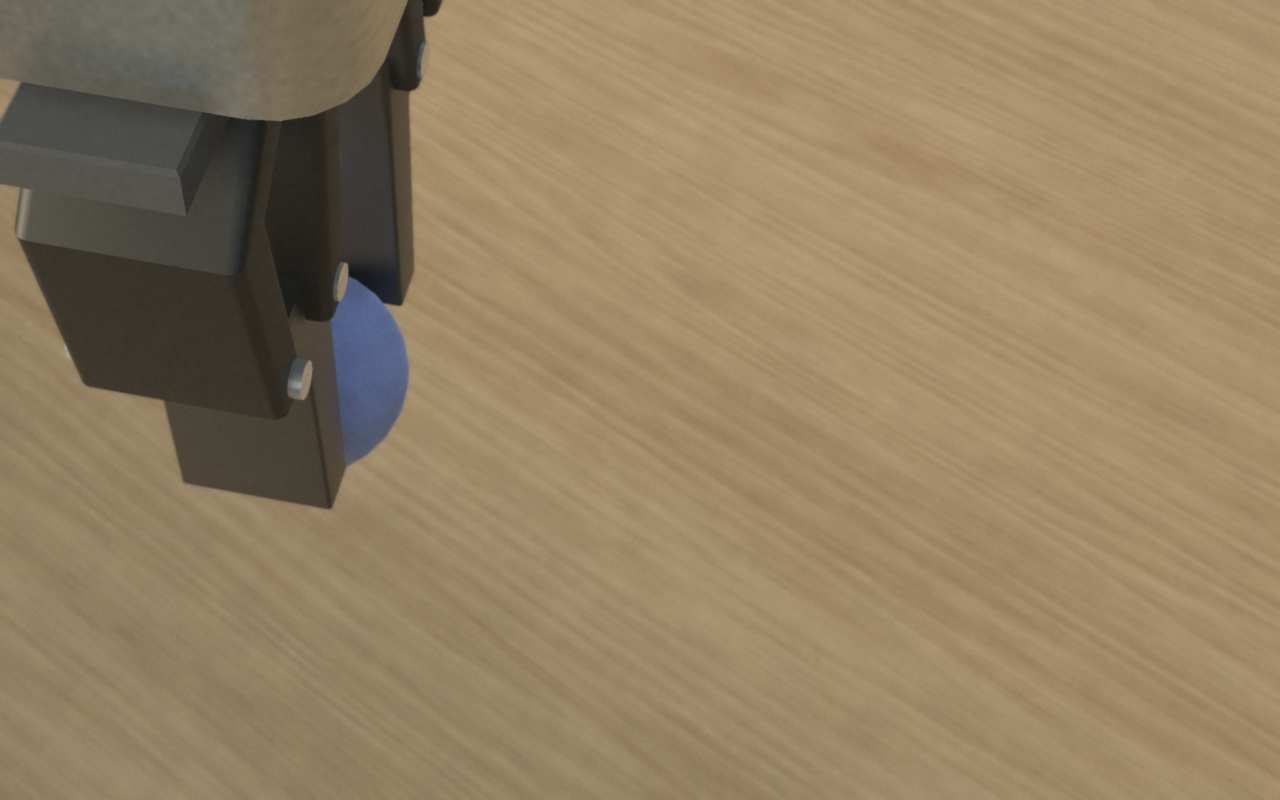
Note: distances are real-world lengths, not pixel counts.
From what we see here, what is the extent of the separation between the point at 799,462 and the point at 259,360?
1228 mm

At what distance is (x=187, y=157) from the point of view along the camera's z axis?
212 millimetres

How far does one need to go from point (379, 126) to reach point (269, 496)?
1.96 inches

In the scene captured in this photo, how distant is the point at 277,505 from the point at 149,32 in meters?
1.25

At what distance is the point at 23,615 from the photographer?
136.6 cm

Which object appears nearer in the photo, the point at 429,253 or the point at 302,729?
the point at 302,729

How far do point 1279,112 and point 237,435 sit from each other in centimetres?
157.0

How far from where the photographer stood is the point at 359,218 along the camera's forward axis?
0.31 meters

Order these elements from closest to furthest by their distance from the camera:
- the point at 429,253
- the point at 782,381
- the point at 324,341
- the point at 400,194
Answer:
the point at 324,341
the point at 400,194
the point at 782,381
the point at 429,253

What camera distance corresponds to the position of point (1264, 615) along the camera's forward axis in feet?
4.48

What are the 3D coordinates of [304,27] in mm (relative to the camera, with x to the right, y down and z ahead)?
(-30, -33, 205)

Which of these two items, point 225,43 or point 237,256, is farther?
point 237,256

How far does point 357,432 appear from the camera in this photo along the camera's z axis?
302mm

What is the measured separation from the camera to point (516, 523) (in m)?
1.42

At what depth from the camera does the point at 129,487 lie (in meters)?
1.45

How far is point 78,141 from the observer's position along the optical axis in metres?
0.21

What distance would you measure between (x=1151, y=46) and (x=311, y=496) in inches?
63.29

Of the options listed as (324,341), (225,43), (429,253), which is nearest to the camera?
(225,43)

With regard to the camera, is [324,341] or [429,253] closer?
[324,341]

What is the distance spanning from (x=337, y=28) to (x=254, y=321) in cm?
4.0

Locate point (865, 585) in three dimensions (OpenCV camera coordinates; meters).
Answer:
(0.136, 0.112, 1.383)

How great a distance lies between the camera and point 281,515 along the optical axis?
56.20 inches

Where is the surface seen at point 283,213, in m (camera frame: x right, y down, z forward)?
(-0.039, -0.021, 0.254)
